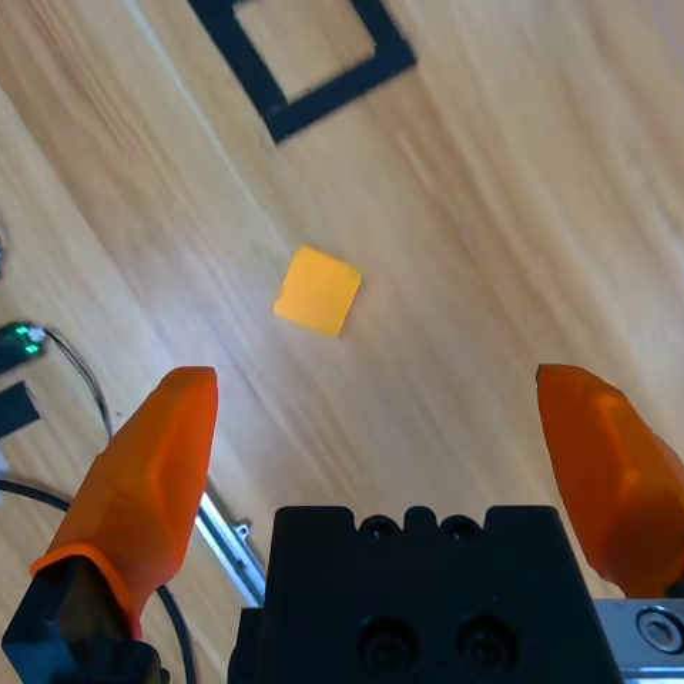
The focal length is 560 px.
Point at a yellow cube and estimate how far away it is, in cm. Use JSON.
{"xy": [319, 288], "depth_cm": 32.8}
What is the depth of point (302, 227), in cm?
34.0
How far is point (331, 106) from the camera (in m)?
0.338
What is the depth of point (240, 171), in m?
0.335
